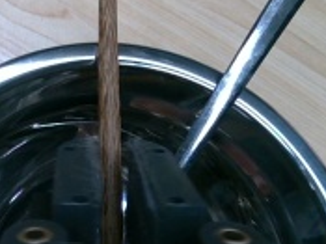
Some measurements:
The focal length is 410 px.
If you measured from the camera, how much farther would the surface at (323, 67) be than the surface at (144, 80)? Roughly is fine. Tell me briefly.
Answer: Around 0.09 meters deeper.
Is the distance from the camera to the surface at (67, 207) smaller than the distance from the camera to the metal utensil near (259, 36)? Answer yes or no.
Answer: yes
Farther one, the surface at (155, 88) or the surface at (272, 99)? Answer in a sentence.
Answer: My answer is the surface at (272, 99).
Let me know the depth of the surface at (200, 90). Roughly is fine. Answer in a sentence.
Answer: I'd estimate 0.14 meters.
